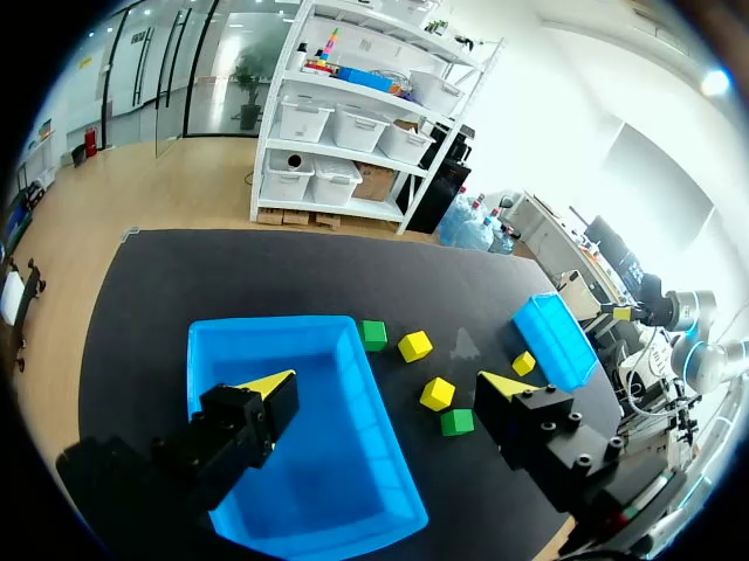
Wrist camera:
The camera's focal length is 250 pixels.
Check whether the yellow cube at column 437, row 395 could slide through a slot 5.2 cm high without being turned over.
Yes.
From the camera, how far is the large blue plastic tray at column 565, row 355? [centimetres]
Somewhere near 37.5 cm.
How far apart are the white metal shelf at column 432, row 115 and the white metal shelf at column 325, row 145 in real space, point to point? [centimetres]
Just about 65.4 cm.
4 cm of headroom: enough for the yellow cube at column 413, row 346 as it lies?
Yes.
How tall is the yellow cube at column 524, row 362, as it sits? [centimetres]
Its top is 3.1 cm up.
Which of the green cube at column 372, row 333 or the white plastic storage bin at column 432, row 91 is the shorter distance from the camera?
The green cube is nearer the lens.
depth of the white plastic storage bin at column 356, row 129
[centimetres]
The white plastic storage bin at column 356, row 129 sits about 116.3 cm away.
